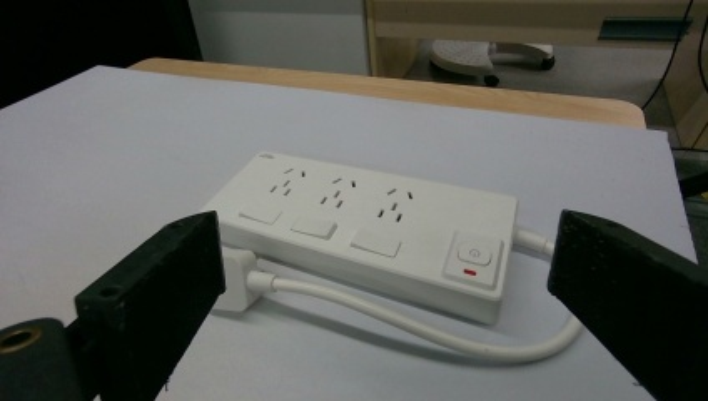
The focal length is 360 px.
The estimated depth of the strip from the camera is 9.5 inches.
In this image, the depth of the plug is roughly 8.3 inches.
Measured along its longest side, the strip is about 8.2 inches.
